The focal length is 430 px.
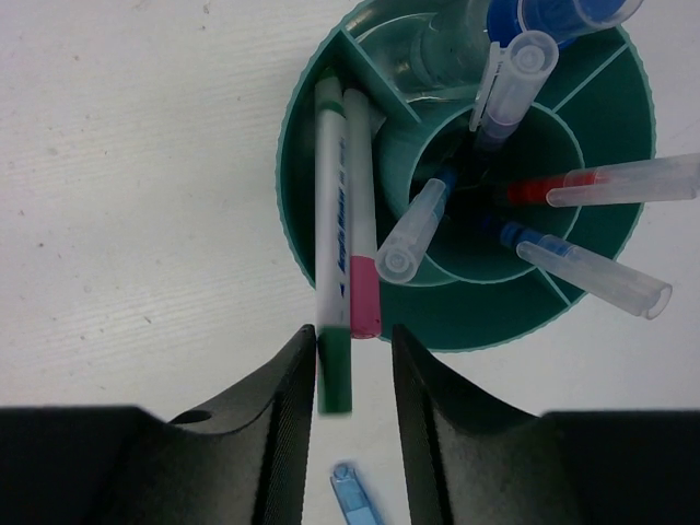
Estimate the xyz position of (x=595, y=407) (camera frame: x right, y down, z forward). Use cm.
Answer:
(18.7, 10.9, 33.7)

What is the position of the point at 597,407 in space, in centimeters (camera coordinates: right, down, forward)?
(18.9, 11.0, 33.7)

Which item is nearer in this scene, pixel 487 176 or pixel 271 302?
pixel 487 176

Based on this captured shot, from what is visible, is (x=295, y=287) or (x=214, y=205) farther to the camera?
(x=295, y=287)

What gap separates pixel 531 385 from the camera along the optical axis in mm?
322

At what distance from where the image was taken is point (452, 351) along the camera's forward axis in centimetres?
19.2

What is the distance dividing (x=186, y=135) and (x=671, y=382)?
0.392 meters

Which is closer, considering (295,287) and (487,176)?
(487,176)

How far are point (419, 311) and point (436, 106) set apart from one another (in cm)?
10.6

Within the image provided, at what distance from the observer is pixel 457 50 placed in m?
0.144

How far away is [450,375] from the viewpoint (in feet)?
0.323

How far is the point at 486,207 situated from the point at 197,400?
236 mm

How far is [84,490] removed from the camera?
30mm

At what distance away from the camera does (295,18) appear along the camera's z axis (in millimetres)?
221

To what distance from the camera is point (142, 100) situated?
0.227 meters

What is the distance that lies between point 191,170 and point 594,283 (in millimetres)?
210

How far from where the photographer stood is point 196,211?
0.251 meters
